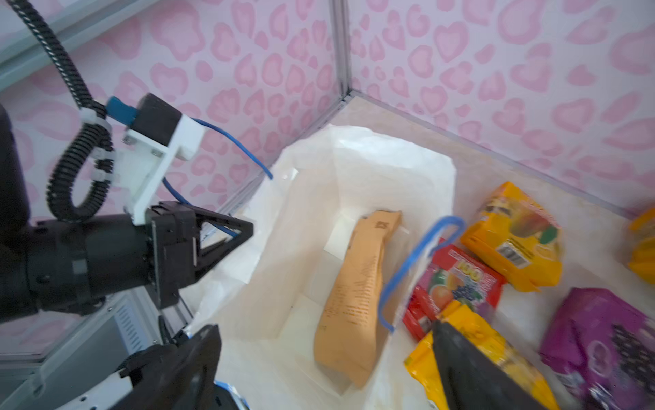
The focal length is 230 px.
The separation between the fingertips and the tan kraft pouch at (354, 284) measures twenty-nine centimetres.
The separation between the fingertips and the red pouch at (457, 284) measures thirty-eight centimetres.
